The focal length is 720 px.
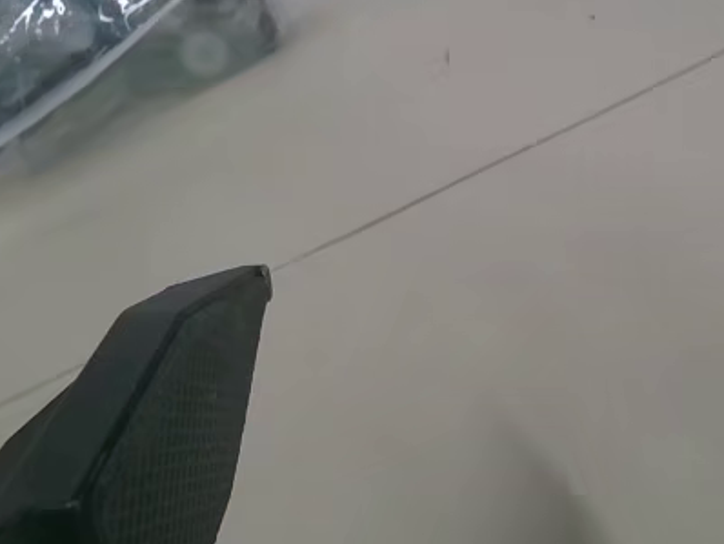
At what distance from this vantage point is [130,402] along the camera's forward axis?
2.63 inches

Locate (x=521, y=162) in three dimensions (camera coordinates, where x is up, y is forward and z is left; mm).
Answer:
(37, 235, -53)

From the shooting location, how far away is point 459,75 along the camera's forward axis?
29.5 cm

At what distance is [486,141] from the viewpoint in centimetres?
25.0

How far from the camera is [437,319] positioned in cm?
18.6

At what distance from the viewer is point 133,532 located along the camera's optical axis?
0.07m

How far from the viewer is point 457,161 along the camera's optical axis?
0.803 ft

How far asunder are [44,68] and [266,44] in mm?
108

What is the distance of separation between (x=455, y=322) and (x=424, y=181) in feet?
0.23

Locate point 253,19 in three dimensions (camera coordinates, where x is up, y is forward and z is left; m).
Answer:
(0.120, 0.342, 0.050)

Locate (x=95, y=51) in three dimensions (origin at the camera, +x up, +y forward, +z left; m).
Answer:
(0.090, 0.302, 0.107)

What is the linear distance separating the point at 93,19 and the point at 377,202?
0.522ft

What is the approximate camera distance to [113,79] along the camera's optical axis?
0.32 meters

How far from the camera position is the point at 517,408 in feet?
0.52

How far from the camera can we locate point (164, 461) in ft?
0.23
